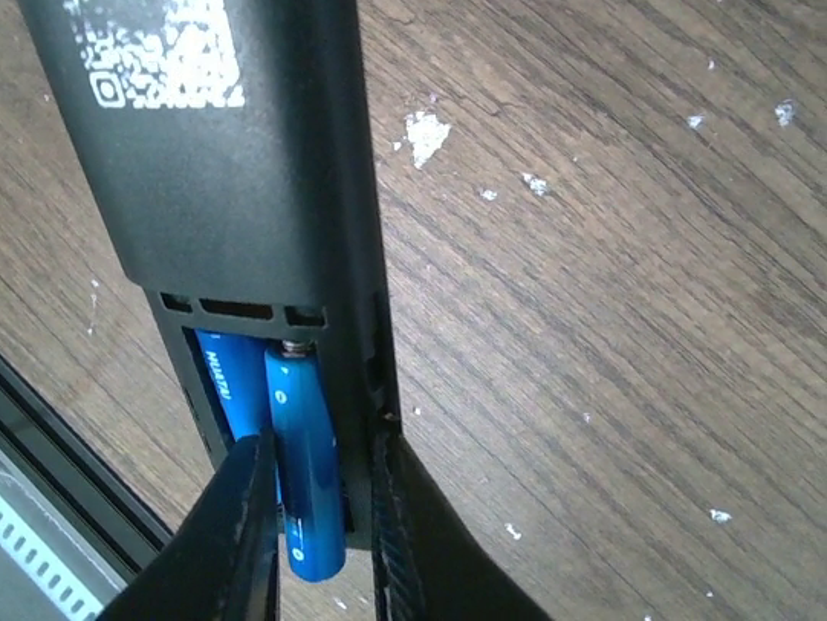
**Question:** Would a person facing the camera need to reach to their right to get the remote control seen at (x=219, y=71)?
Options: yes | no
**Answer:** yes

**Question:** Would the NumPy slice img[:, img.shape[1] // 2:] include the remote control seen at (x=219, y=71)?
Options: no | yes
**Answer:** no

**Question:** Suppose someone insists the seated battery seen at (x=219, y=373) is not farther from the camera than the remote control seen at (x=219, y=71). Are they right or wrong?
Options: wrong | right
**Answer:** wrong

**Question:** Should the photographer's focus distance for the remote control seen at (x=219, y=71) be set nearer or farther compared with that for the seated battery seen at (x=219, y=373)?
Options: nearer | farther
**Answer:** nearer

